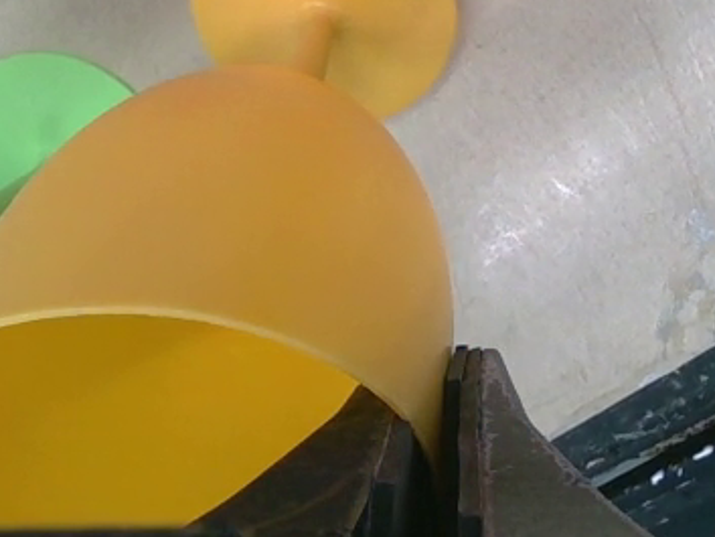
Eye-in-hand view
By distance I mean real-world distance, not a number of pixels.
Between the spot at pixel (444, 132) and the spot at pixel (523, 240), the distance is 46 millimetres.
Between the spot at pixel (663, 57) and the spot at pixel (138, 345), the distance is 174 millimetres.
Between the spot at pixel (558, 436) and the spot at pixel (108, 422), the distance is 210 millimetres.
Of the spot at pixel (138, 345) and the spot at pixel (663, 57), the one sitting further away is the spot at pixel (663, 57).
The spot at pixel (444, 132) has a depth from the camera of 276 millimetres.
